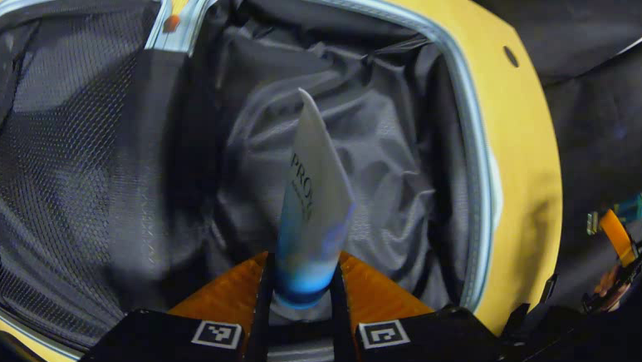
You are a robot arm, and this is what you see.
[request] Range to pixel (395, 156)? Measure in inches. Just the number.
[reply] 8.7
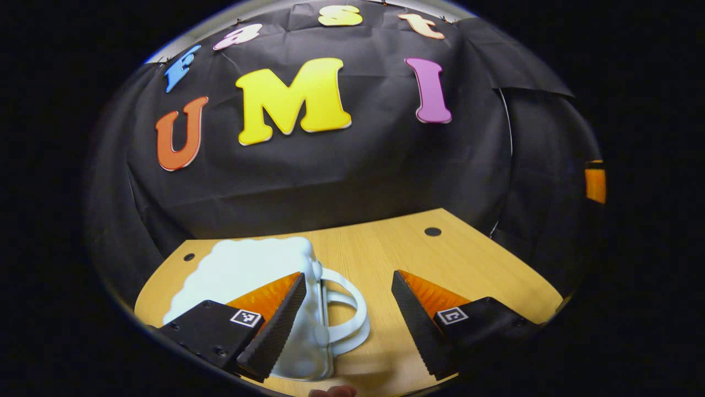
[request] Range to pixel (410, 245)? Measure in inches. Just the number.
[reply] 16.4
